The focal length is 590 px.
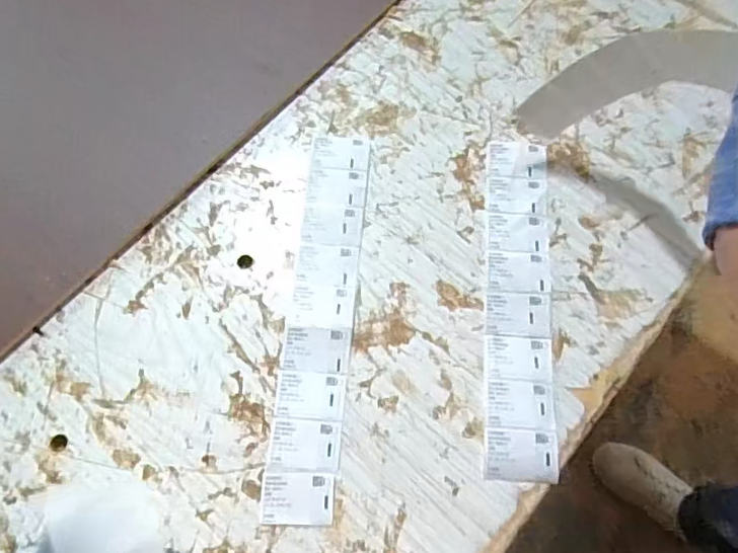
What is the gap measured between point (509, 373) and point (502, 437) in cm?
5.7

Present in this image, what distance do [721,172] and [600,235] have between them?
215mm

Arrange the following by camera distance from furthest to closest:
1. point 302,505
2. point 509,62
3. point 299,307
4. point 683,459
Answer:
point 683,459 > point 509,62 > point 299,307 > point 302,505

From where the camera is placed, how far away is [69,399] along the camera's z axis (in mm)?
522

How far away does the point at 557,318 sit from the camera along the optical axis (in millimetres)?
550

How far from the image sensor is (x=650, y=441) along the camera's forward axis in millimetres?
1316

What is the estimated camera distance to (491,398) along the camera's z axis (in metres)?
0.515

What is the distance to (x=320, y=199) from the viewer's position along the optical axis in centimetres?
59.3

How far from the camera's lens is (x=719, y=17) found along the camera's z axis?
26.93 inches

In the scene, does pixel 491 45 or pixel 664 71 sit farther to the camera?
pixel 491 45

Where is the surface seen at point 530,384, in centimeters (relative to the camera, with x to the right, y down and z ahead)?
(14.4, 9.6, 52.2)

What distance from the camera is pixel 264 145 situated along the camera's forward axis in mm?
621

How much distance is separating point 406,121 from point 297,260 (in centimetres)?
19.9

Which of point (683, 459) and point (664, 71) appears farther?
point (683, 459)

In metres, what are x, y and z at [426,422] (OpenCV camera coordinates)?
(0.050, 0.129, 0.513)

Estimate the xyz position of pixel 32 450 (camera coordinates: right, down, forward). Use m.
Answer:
(-0.290, 0.150, 0.506)

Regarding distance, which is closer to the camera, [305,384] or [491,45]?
[305,384]

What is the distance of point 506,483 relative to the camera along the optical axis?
49.1 centimetres

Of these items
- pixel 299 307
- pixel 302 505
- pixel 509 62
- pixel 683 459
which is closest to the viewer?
pixel 302 505

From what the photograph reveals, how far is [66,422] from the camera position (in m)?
0.515

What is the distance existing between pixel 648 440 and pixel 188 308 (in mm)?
1157

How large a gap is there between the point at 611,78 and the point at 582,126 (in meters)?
0.107

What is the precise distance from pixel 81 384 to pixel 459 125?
1.489ft
